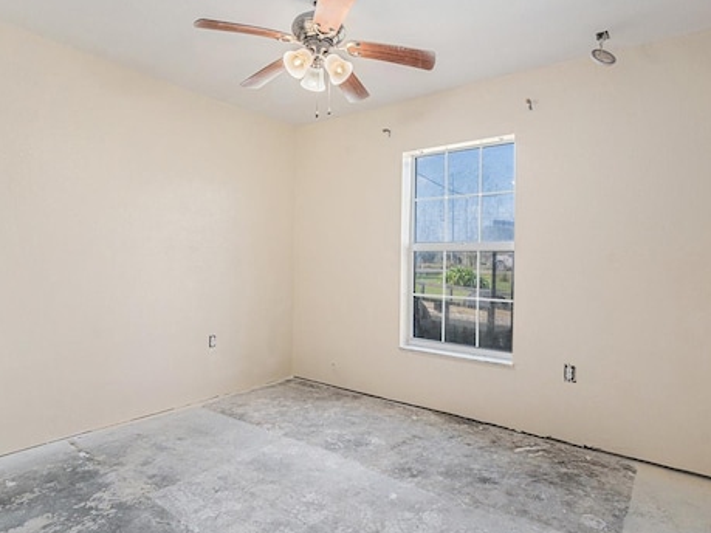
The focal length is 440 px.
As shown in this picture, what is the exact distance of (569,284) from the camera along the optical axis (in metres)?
3.09

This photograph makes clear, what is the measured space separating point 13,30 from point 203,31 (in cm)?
121

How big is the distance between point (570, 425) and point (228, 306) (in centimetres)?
305

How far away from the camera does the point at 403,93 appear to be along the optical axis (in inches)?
148

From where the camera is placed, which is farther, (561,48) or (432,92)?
(432,92)

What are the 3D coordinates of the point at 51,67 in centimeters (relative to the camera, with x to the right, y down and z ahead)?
(-206, -136, 298)

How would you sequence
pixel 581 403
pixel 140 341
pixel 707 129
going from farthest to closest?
pixel 140 341, pixel 581 403, pixel 707 129

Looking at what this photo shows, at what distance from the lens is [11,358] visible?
9.49 ft

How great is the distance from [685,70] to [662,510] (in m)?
2.55

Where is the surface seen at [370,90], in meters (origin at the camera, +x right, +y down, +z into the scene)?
(0.14, -1.51, 3.70)

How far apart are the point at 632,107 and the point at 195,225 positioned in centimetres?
351

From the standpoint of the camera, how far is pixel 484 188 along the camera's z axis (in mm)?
3632

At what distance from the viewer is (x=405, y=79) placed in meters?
3.44

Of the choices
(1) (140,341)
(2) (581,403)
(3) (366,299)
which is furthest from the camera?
(3) (366,299)

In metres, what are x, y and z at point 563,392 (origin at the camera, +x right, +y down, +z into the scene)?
(1.49, 0.90, 3.11)

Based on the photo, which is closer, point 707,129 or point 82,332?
point 707,129

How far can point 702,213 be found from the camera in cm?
260

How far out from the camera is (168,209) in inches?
146

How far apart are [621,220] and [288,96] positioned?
2.84 m

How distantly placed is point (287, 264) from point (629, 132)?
10.9 feet

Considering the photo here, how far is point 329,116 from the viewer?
438 cm

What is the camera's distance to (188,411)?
3739mm
